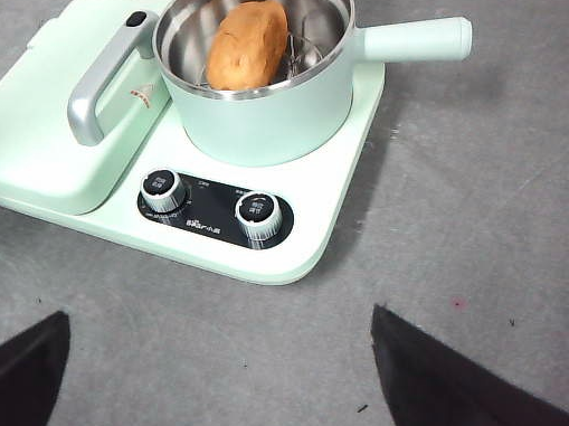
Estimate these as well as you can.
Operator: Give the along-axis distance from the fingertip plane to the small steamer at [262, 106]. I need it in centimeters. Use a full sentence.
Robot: Along the tool axis, the small steamer at [262, 106] sits beyond the tool tip by 25.5cm.
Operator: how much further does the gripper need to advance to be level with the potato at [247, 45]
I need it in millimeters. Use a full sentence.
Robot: Moving straight along its axis, the tool tip reaches the level of the potato at [247, 45] after 295mm.
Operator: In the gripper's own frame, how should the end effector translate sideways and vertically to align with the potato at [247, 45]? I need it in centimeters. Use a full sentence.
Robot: To center the potato at [247, 45] on the tool axis, the gripper moves 2.0cm to the right and 4.7cm up.
